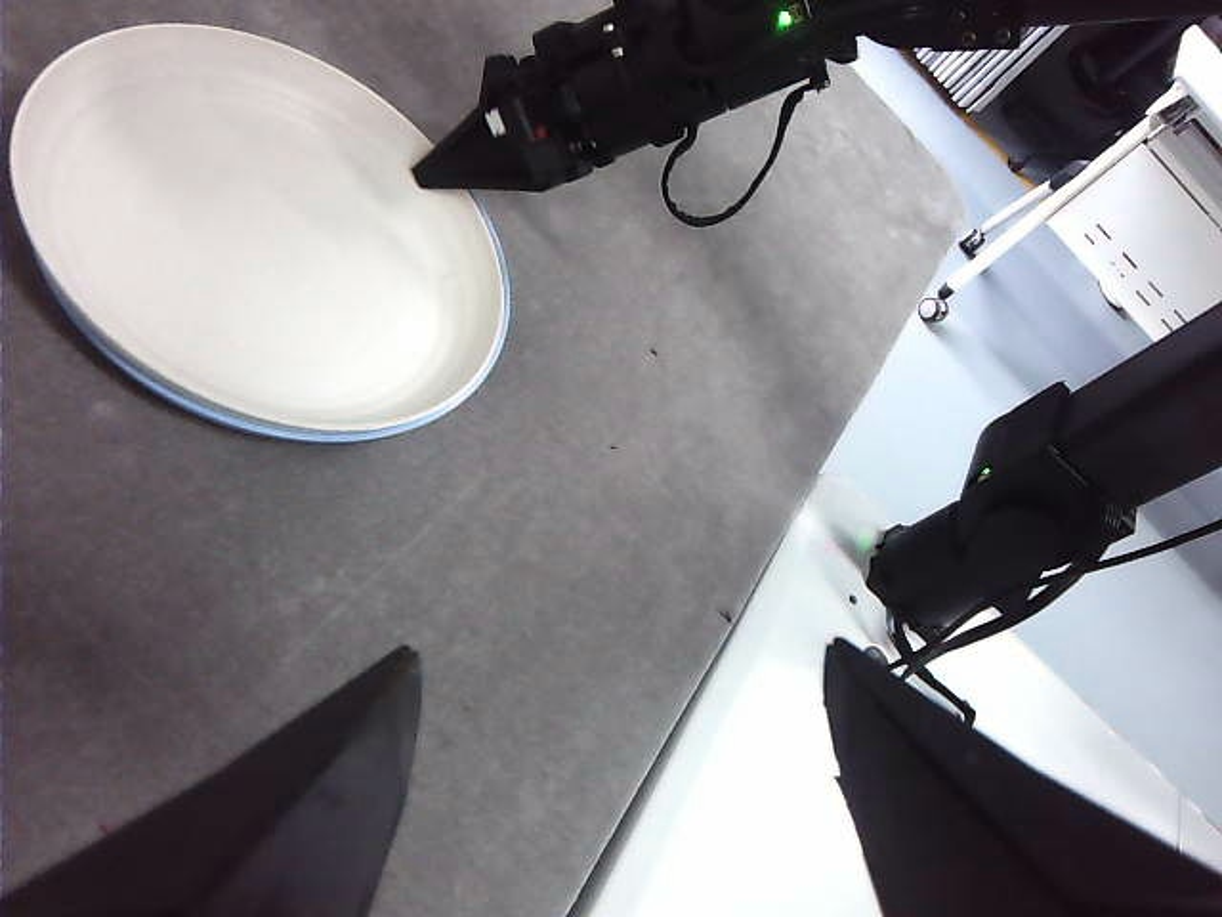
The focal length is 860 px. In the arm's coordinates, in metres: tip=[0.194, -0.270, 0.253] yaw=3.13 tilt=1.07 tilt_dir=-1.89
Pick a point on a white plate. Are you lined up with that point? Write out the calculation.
White plate: pixel (235, 230)
Spot straight below the gripper: (295, 915)
Offset right in the image ≈ -0.088 m
Offset up in the image ≈ 0.259 m
Image right, in the arm's axes = (cos(yaw), sin(yaw)) = (cos(3.13), sin(3.13)) = (-1.000, 0.012)
Image up, in the arm's axes = (-sin(yaw), cos(yaw)) = (-0.012, -1.000)
Move = offset right · image right + offset up · image up = -0.088 · (-1.000, 0.012) + 0.259 · (-0.012, -1.000) = (0.085, -0.260) m
New position = tip + move = (0.194, -0.270) + (0.085, -0.260) = (0.279, -0.530) m
Length of the move = √(0.085² + (-0.260)²) = 0.274 m
Lined up (within 0.02 m)? 0.274 ≥ 0.02, so no
